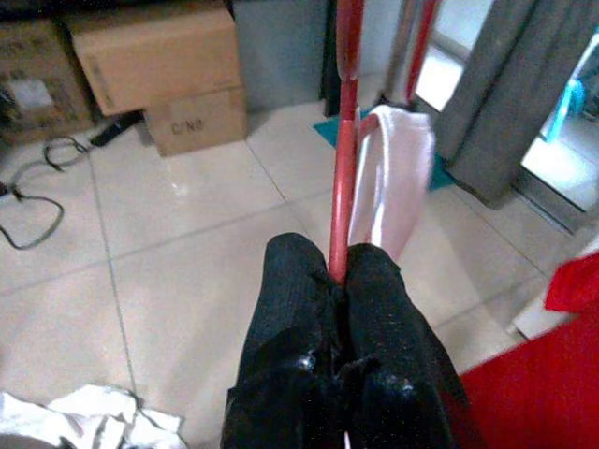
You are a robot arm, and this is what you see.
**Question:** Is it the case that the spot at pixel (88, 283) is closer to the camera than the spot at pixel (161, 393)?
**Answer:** Nope.

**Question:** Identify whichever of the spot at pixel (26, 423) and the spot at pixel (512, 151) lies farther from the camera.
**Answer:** The spot at pixel (512, 151).

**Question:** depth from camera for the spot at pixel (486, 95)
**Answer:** 41.0 inches.

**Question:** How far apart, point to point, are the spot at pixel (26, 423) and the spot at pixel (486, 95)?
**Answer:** 53.7 inches.

